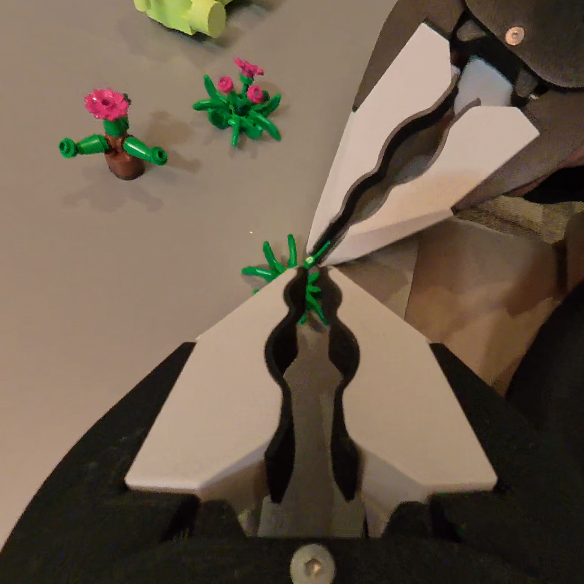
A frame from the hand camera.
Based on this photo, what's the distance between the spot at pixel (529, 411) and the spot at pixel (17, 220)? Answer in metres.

Somewhere around 0.239 m.

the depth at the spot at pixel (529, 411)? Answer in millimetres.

Maybe 163 mm.

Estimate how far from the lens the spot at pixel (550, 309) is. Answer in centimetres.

24.8 cm from the camera.

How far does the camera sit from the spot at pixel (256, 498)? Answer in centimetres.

It's 7.1 cm away.

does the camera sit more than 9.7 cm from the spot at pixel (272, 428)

no

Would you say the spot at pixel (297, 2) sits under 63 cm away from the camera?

yes

